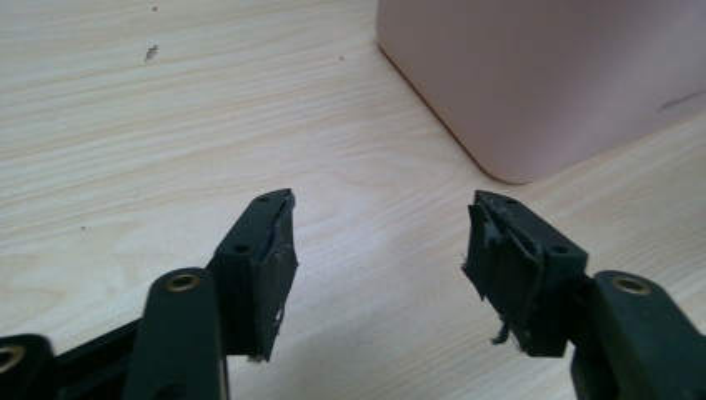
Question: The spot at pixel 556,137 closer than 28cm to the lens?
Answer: yep

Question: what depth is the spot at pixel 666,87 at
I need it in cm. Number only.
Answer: 15.4

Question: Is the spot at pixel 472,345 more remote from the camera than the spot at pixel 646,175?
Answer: nope

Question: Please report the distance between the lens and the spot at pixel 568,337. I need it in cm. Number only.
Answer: 7.4

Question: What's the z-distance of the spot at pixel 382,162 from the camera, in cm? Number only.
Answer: 18.4

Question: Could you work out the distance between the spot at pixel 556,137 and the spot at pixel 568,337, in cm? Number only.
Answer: 10.4

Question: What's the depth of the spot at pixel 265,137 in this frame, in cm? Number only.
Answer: 18.8

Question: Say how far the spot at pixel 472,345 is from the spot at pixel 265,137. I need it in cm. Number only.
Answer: 13.7

